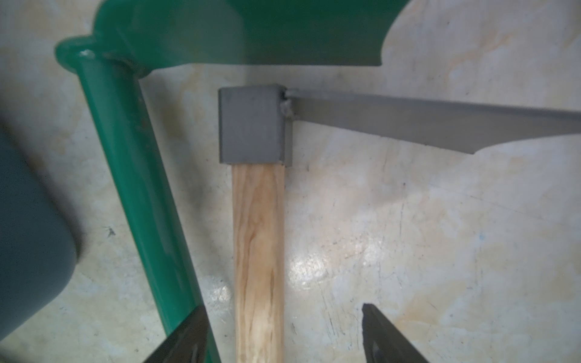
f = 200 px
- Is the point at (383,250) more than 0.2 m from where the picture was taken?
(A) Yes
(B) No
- (B) No
